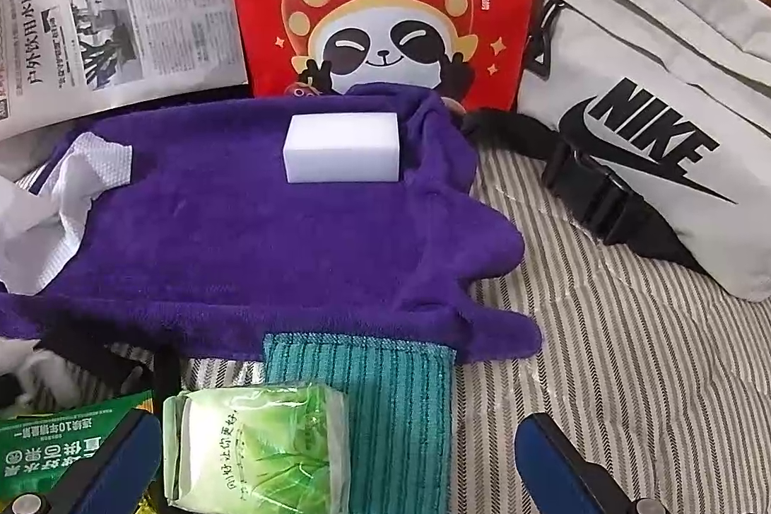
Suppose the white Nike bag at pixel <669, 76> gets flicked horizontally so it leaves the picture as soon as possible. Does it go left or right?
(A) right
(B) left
(A) right

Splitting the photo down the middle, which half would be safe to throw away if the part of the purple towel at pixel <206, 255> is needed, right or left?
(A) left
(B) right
(B) right

